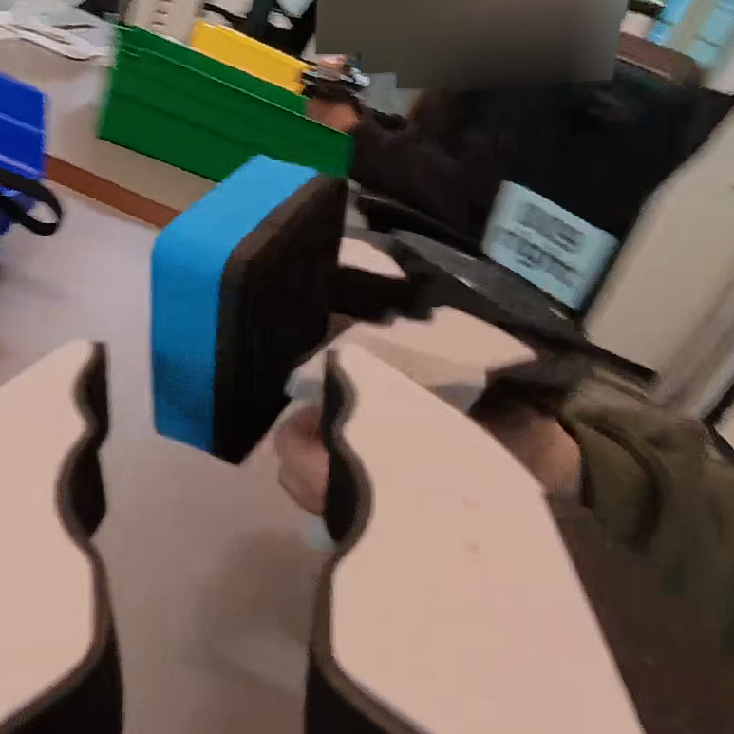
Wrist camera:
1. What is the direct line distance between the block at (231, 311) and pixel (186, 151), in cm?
76 cm
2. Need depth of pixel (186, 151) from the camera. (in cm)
84 cm
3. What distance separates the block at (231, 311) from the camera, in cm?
14 cm
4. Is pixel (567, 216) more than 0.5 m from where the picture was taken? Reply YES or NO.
NO
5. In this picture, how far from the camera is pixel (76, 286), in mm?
501 mm
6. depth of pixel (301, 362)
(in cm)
17 cm
